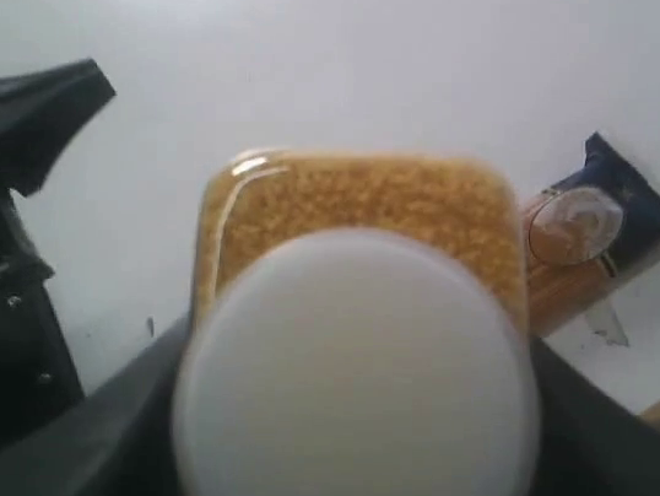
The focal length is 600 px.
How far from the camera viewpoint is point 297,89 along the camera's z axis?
563 millimetres

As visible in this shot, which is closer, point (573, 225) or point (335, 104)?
point (573, 225)

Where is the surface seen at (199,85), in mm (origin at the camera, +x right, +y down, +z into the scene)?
(-127, -158, 587)

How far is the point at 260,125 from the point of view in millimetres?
556

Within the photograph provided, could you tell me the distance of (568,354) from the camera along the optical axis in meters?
0.437

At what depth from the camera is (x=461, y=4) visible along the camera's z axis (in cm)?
56.1

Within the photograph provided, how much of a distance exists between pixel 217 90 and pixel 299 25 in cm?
10.5

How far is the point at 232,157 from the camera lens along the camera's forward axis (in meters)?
0.549

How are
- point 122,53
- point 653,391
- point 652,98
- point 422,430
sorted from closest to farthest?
point 422,430 < point 653,391 < point 652,98 < point 122,53

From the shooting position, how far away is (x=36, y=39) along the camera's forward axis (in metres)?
0.651

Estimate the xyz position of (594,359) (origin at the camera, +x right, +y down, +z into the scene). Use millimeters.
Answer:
(188, 79, 431)

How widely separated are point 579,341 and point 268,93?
0.346 meters

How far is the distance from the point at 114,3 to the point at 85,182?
0.217 metres

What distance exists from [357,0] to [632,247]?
1.142 feet

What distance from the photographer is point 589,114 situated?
49.6cm

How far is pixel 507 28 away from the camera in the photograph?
0.541 m

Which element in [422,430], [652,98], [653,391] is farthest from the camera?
[652,98]

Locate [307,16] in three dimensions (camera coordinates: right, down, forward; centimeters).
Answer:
(-2.3, -23.0, 59.2)

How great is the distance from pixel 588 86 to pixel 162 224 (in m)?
0.387

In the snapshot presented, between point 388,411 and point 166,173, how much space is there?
509 millimetres

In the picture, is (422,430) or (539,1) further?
(539,1)

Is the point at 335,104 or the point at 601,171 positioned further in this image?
the point at 335,104

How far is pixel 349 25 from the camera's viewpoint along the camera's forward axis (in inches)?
22.79
